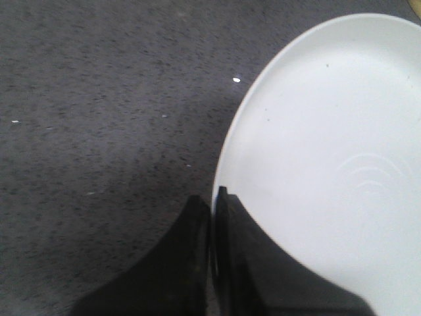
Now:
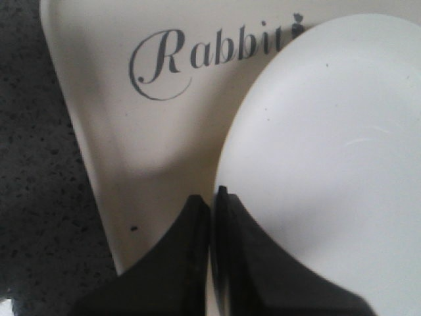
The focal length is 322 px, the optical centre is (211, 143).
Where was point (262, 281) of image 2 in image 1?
on the gripper
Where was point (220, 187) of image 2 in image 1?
on the gripper
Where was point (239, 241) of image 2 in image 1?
on the gripper
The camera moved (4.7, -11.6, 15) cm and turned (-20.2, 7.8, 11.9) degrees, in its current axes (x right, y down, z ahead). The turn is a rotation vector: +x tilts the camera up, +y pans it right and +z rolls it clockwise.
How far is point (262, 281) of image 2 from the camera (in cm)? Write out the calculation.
In image 1: it moves with the camera, so can't triangulate
Depth by eye ≈ 6.5 cm
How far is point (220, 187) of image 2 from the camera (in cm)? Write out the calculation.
In image 1: it moves with the camera, so can't triangulate
Depth by eye ≈ 13.5 cm
